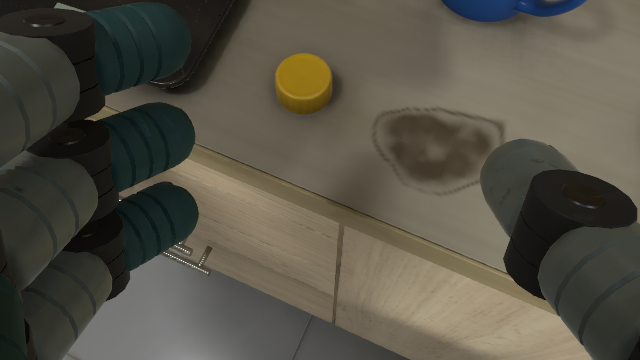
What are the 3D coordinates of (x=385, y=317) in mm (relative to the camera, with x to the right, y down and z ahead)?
(92, 192, 747)

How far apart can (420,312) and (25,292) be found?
20.64 inches

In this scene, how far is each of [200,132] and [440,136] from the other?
161 millimetres

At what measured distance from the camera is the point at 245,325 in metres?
1.140

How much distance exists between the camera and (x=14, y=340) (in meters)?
0.112

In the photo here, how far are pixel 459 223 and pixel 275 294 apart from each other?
73.3 cm

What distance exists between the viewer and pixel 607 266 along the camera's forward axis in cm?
13.9

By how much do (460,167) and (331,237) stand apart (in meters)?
0.196

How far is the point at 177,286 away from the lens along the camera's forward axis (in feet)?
3.850

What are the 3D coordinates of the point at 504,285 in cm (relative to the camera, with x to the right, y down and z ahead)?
(11.5, 6.6, 33.3)

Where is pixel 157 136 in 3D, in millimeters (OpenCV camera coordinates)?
(-57, -15, 186)

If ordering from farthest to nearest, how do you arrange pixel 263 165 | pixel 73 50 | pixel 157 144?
pixel 263 165, pixel 157 144, pixel 73 50

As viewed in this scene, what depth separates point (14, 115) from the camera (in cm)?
12.4

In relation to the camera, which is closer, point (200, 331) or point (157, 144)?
point (157, 144)

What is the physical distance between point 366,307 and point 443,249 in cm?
43.7

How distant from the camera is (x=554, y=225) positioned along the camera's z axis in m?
0.156

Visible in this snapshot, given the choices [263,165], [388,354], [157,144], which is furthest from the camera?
[388,354]

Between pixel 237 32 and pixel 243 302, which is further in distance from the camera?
pixel 243 302

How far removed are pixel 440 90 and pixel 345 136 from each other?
0.075 meters

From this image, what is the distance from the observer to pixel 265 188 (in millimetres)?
368

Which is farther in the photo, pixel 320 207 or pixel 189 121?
pixel 320 207

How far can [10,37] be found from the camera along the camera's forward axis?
0.137 meters

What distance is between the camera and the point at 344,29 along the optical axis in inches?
15.42
